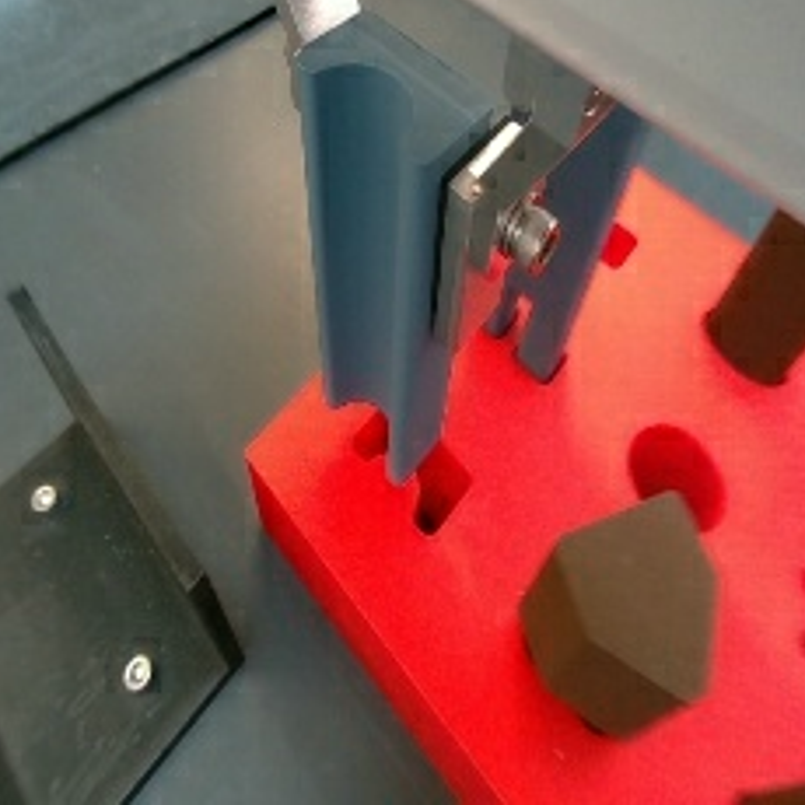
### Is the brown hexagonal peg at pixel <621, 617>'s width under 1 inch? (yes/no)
no

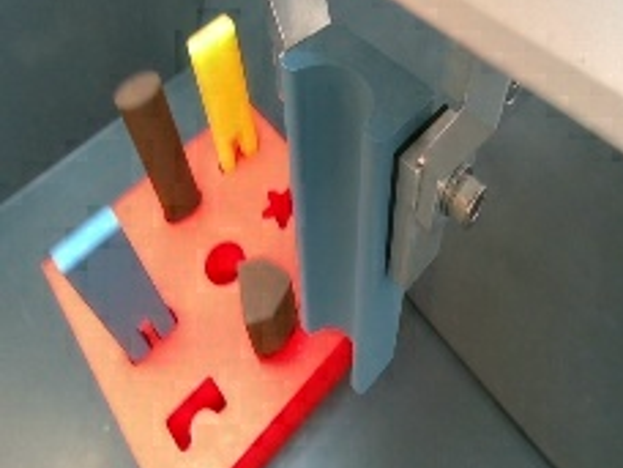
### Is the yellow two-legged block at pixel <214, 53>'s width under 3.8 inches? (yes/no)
yes

